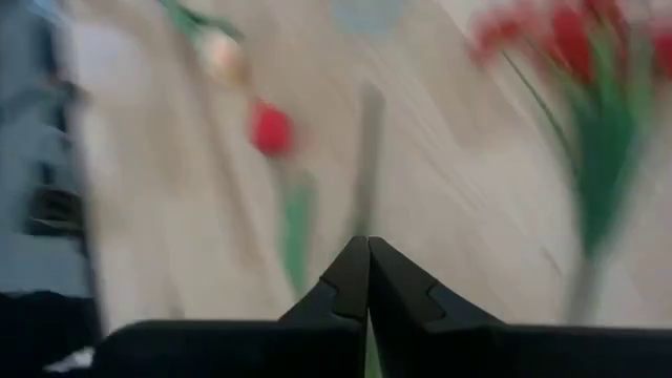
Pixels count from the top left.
Q1. Depth of the surface at x=180, y=119 from the viewer?
A) 12.8cm
B) 35.5cm
C) 21.3cm
D) 59.3cm
A1. B)

Q2. Which one is less deep in the scene, the surface at x=138, y=39 or the surface at x=416, y=270?
A) the surface at x=138, y=39
B) the surface at x=416, y=270
A2. B)

Q3. Tell me how far into the scene the surface at x=468, y=165 sits, measured from the camera.
A) 25.5cm
B) 14.8cm
A3. A)

Q4. Tell me how far into the scene the surface at x=50, y=38 sits, measured from the camera.
A) 46.3cm
B) 21.4cm
A4. A)

Q5. If you stretched a string from the surface at x=71, y=64 straight to the surface at x=138, y=39, how long would it be?
A) 67.4cm
B) 20.2cm
C) 36.9cm
D) 11.1cm
A5. D)

Q6. Range to the surface at x=106, y=105?
A) 70.5cm
B) 22.4cm
C) 125.0cm
D) 39.8cm
A6. D)

Q7. i need the depth for the surface at x=71, y=64
A) 202.3cm
B) 72.7cm
C) 43.6cm
D) 121.3cm
A7. C)

Q8. Compute the norm of the vector from the surface at x=50, y=38 to the surface at x=106, y=105.
A) 17.6cm
B) 29.2cm
A8. A)

